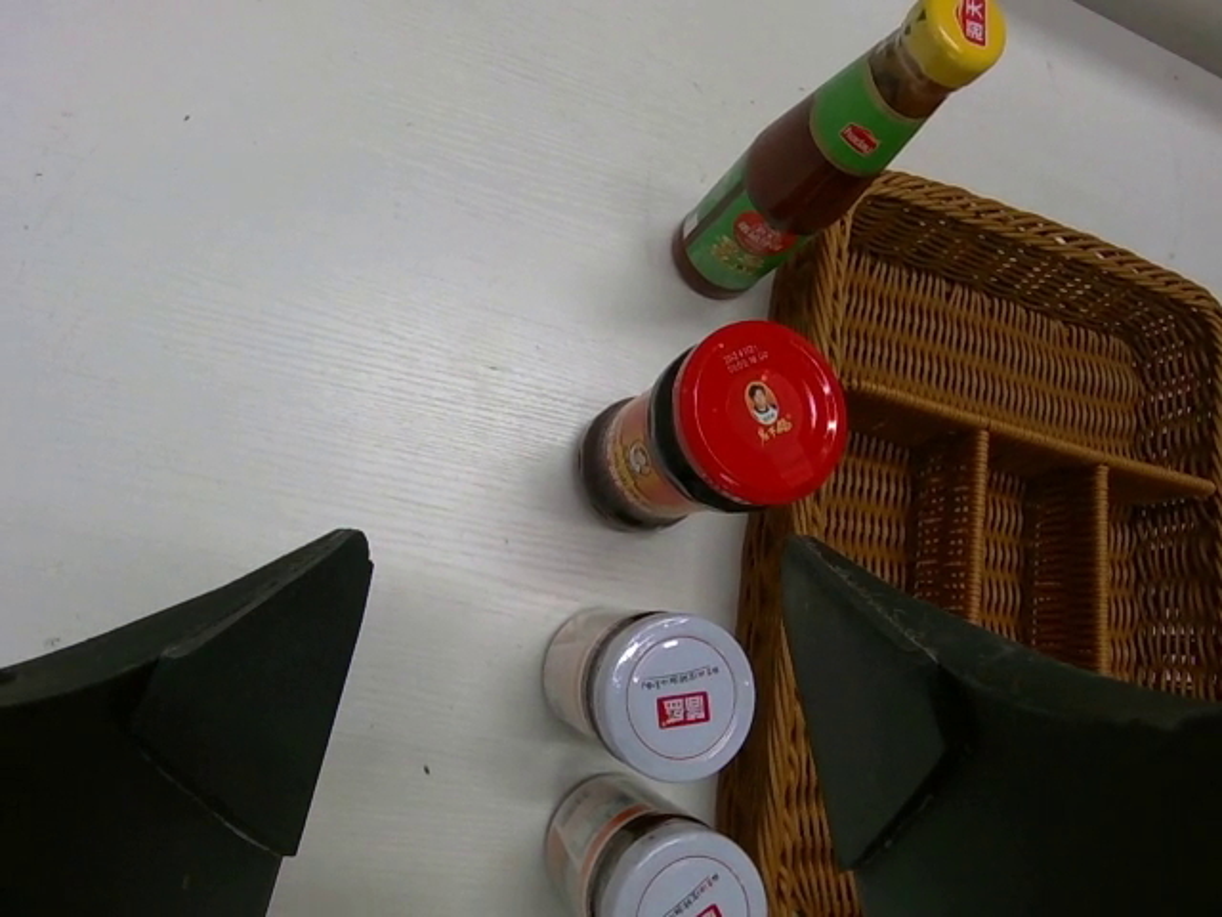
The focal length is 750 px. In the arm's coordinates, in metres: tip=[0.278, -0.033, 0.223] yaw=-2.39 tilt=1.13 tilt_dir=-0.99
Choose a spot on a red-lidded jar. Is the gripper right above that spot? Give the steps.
Red-lidded jar: at (739, 430)
Where the gripper would land: (431, 593)
Gap right in the picture: about 0.082 m
Gap up in the picture: about 0.050 m
Picture right, in the arm's axes = (cos(yaw), sin(yaw)) = (cos(-2.39), sin(-2.39)) = (-0.731, -0.683)
Picture up, in the arm's axes = (-sin(yaw), cos(yaw)) = (0.683, -0.731)
Move = gap right * picture right + gap up * picture up = 0.082 * (-0.731, -0.683) + 0.050 * (0.683, -0.731) = (-0.026, -0.093) m
Target = tip + move = (0.278, -0.033) + (-0.026, -0.093) = (0.252, -0.126) m
Length of the move = sqrt((-0.026)^2 + (-0.093)^2) = 0.097 m
Lined up (within 0.02 m)? 0.097 >= 0.02, so no
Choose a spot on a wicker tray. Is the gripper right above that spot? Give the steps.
Wicker tray: at (1028, 478)
Where the gripper would land: (431, 593)
Gap right in the picture: about 0.346 m
Gap up in the picture: about 0.073 m
Picture right, in the arm's axes = (cos(yaw), sin(yaw)) = (cos(-2.39), sin(-2.39)) = (-0.731, -0.683)
Picture up, in the arm's axes = (-sin(yaw), cos(yaw)) = (0.683, -0.731)
Move = gap right * picture right + gap up * picture up = 0.346 * (-0.731, -0.683) + 0.073 * (0.683, -0.731) = (-0.203, -0.290) m
Target = tip + move = (0.278, -0.033) + (-0.203, -0.290) = (0.075, -0.323) m
Length of the move = sqrt((-0.203)^2 + (-0.290)^2) = 0.354 m
Lined up (within 0.02 m)? 0.354 >= 0.02, so no
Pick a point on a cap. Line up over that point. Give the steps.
Cap: at (757, 392)
Where the gripper would land: (431, 593)
Gap right in the picture: about 0.089 m
Gap up in the picture: about 0.065 m
Picture right, in the arm's axes = (cos(yaw), sin(yaw)) = (cos(-2.39), sin(-2.39)) = (-0.731, -0.683)
Picture up, in the arm's axes = (-sin(yaw), cos(yaw)) = (0.683, -0.731)
Move = gap right * picture right + gap up * picture up = 0.089 * (-0.731, -0.683) + 0.065 * (0.683, -0.731) = (-0.021, -0.108) m
Target = tip + move = (0.278, -0.033) + (-0.021, -0.108) = (0.257, -0.141) m
Length of the move = sqrt((-0.021)^2 + (-0.108)^2) = 0.110 m
Lined up before the move (within 0.02 m)? 0.110 >= 0.02, so no
